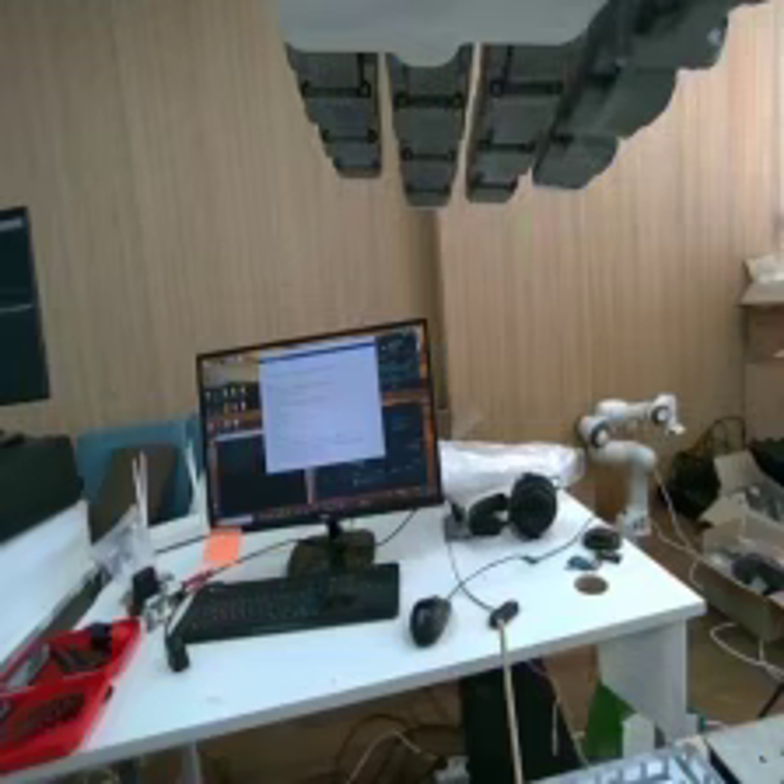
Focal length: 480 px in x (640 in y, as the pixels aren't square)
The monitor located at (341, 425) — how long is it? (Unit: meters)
Maybe 0.526 m.

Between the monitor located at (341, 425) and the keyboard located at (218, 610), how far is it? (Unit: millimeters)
I'd say 377 mm.

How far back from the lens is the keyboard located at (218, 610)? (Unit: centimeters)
Estimated at 94.1 cm.

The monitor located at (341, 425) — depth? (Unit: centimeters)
Estimated at 107.9 cm.

